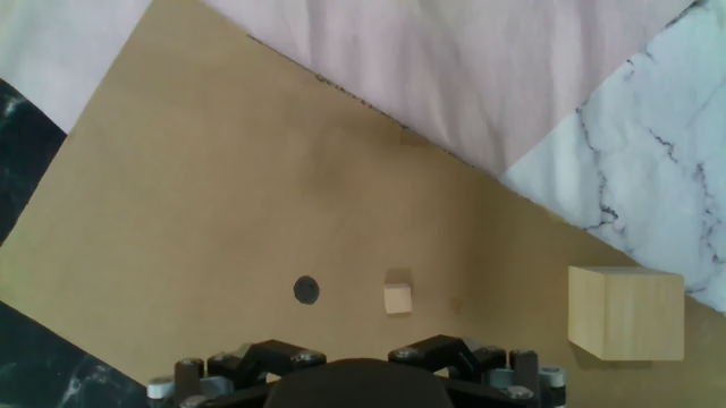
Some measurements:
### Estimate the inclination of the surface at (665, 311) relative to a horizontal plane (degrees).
1

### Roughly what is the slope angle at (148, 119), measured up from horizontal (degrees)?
0

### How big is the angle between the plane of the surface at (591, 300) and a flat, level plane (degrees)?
88

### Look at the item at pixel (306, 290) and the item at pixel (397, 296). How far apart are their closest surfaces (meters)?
0.054

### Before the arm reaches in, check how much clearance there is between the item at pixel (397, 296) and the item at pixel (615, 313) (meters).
0.125

